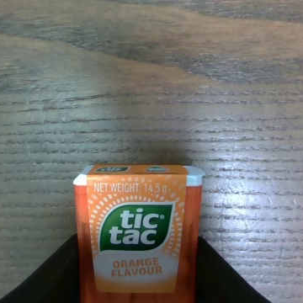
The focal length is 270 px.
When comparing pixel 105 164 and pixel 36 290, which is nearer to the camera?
pixel 36 290

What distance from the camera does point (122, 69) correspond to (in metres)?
0.09

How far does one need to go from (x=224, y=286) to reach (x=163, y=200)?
0.087 ft

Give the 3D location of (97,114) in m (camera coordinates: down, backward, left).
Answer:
(-0.013, -0.091, 0.018)

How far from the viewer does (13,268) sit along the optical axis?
9.7 centimetres

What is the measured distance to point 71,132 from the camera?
0.09 m

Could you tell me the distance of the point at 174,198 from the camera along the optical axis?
8.0 centimetres

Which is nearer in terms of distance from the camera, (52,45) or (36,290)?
(36,290)

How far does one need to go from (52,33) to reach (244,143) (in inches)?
2.89

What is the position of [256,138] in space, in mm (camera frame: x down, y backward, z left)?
(-4, -94, -35)

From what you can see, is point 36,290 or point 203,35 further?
point 203,35

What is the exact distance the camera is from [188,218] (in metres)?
0.08

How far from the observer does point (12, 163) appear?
0.302 ft

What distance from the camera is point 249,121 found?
93 millimetres

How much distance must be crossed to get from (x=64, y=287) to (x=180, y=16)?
0.290 feet

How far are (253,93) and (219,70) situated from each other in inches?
0.54

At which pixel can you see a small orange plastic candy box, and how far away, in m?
[138, 227], 0.081 m

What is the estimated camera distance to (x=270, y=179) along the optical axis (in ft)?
0.32
